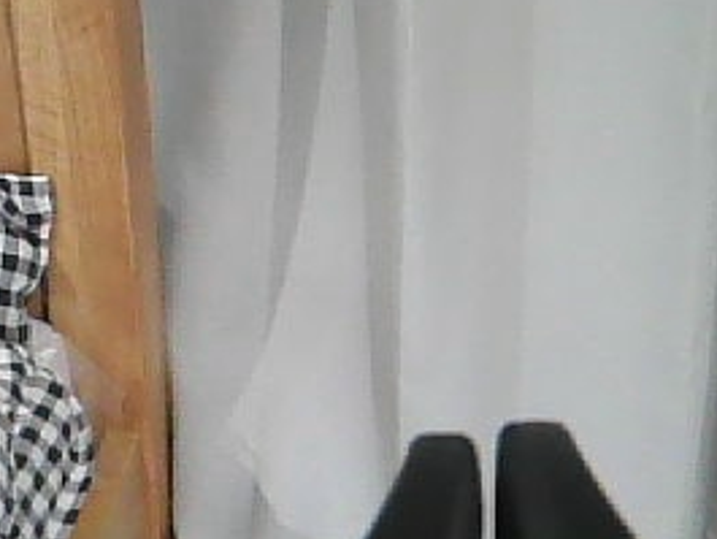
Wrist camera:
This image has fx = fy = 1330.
i need the depth for pixel <150, 304>
Answer in a sentence.

The camera sees pixel <150, 304> at a depth of 930 mm.

Tell me how far into the scene pixel <285, 345> sits, measured from the camera. Answer in a sentence.

The depth of pixel <285, 345> is 999 mm.

distance from camera to pixel <204, 442>? Answer in a sentence.

The camera sees pixel <204, 442> at a depth of 1020 mm.

From the camera, how far is pixel <572, 153>? Answer in a sentence.

Relative to the camera, pixel <572, 153> sits at a depth of 923 mm.

camera to pixel <104, 529> distance pls
Answer in a sentence.

In this image, the depth of pixel <104, 529> is roughly 882 mm.

Is pixel <17, 293> less than 1200 mm out from the lens? (yes/no)

yes

